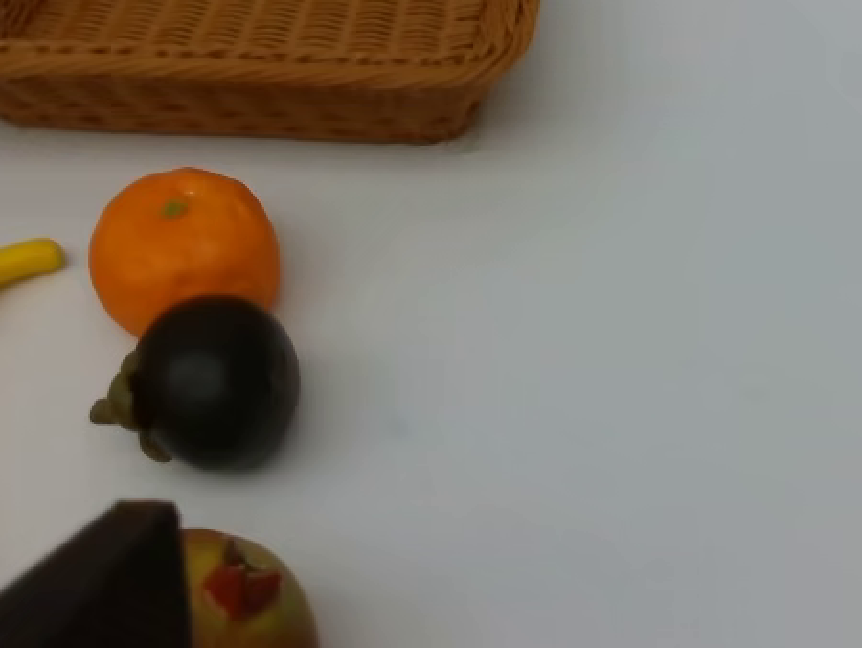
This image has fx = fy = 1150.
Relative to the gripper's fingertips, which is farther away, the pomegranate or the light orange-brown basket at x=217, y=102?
light orange-brown basket
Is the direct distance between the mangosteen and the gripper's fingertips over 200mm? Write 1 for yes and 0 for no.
1
